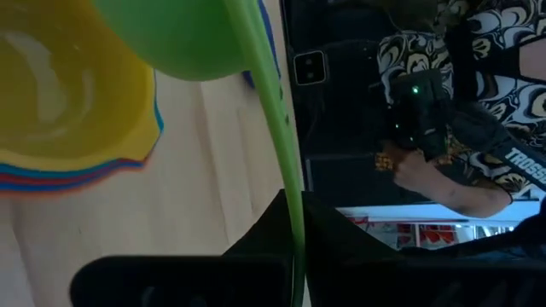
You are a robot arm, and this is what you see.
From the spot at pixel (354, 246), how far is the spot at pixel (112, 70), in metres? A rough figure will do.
0.10 metres
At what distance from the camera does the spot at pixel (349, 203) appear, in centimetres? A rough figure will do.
259 centimetres
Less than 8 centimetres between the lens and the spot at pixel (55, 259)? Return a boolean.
false
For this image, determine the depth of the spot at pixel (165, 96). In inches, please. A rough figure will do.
8 inches
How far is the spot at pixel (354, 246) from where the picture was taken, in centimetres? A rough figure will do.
6 centimetres
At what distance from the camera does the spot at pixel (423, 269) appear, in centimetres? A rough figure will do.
3 centimetres
